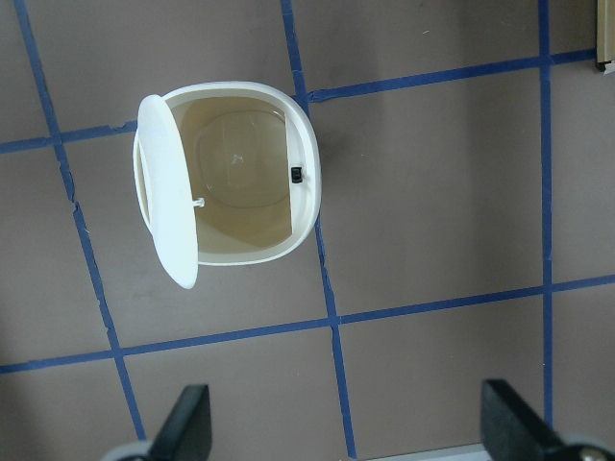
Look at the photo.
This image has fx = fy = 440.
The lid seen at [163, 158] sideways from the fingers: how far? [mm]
left 101 mm
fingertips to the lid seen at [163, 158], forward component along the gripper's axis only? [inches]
4.7 in
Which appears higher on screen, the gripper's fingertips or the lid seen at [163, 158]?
the lid seen at [163, 158]
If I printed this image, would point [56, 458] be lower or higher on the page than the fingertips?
lower
